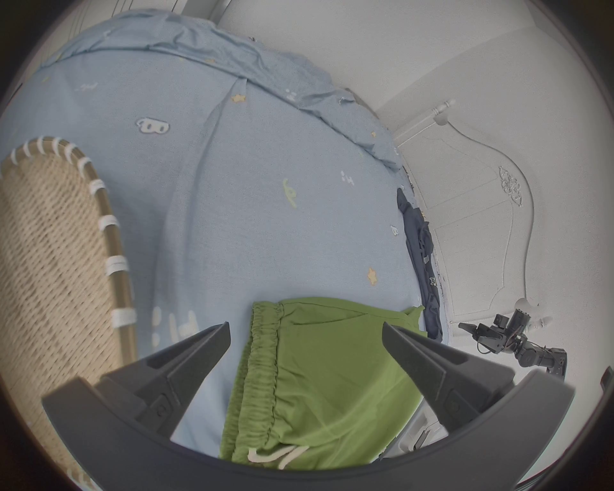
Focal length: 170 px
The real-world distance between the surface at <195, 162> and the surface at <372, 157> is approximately 64.7 centimetres.
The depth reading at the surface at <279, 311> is 16.7 centimetres.
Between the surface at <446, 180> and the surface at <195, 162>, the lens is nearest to the surface at <195, 162>.
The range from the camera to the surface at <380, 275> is 34.5 centimetres.
